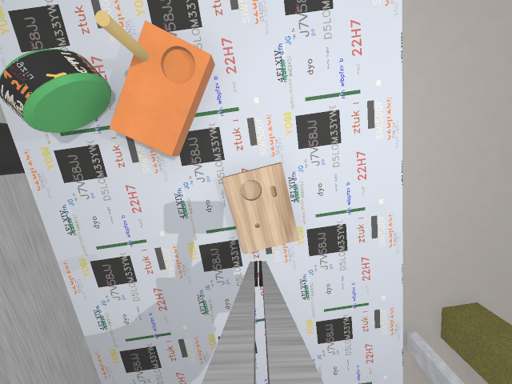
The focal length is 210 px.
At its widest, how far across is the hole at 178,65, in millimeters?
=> 38
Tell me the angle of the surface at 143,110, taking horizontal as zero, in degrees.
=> 0
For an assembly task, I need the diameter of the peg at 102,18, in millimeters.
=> 11
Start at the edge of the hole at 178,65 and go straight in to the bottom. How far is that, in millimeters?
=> 7
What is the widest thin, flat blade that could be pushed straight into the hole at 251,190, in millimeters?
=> 28
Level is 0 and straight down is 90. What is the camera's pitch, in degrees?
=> 79
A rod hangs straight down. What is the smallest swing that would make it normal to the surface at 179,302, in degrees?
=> 0
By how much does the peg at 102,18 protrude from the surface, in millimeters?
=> 65
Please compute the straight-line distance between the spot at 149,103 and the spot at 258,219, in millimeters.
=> 192
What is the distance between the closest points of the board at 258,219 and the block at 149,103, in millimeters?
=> 63
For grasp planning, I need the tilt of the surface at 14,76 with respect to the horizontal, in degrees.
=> 0
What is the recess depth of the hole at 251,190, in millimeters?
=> 9
